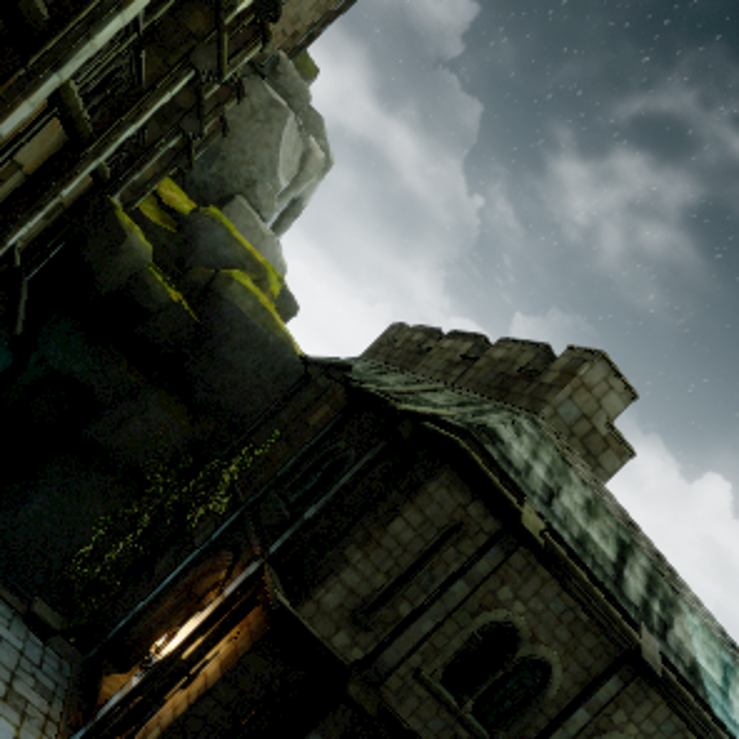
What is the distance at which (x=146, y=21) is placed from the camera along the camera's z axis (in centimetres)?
1145

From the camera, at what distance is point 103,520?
23.2 m

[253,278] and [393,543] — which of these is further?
[253,278]

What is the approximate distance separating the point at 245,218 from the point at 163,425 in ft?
39.6

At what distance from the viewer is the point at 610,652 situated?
15.6m

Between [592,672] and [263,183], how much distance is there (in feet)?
82.2

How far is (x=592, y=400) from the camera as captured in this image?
54.8ft

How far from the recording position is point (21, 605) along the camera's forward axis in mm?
18702

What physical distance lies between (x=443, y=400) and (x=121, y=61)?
10123 millimetres

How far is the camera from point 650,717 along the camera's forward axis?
632 inches

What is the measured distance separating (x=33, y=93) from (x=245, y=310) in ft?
60.2

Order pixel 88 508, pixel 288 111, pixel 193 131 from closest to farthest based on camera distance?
pixel 193 131
pixel 88 508
pixel 288 111

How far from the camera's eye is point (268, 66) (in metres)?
35.5

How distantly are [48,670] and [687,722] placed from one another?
1382cm

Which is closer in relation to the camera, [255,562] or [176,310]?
[255,562]

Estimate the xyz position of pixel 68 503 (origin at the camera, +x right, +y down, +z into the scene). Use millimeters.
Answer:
(-9161, 4079, 23425)

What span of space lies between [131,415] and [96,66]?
15.1 meters

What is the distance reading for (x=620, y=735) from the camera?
15.9 metres

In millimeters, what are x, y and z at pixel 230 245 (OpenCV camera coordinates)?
(-4957, -4280, 28192)

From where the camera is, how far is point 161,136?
65.3ft

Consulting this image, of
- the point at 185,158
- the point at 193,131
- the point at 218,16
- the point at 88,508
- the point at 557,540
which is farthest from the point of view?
the point at 185,158

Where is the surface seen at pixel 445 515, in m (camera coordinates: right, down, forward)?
(1.35, 2.70, 14.58)

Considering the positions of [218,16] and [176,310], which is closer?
[218,16]
